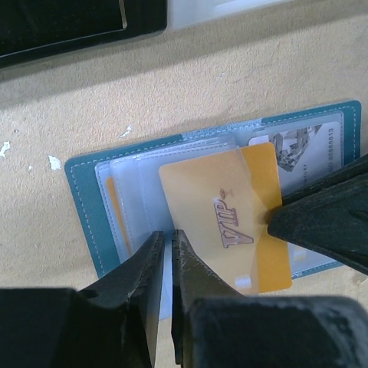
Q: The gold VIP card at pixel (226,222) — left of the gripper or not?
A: no
